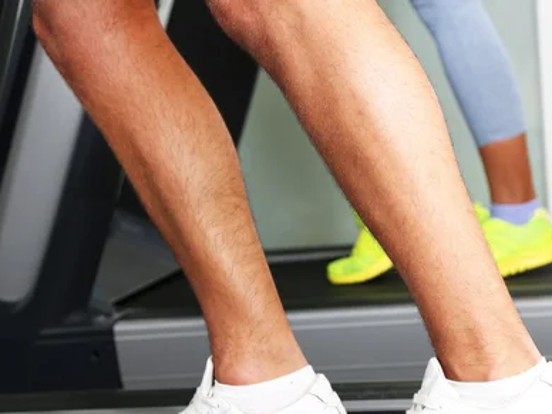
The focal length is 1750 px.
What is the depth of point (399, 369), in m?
2.535
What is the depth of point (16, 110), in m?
2.556
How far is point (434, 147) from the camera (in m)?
1.559
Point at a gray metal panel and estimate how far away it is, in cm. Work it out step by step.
Location: (30, 184)
Edges: (4, 300), (56, 70)
Apparent size = sqrt((56 - 4)**2 + (300 - 70)**2) = 236 px
Actual size ~ 35.1 cm
Distance = focal length * actual size / apparent size = 1750 * 35.1 / 236 = 260.3 cm
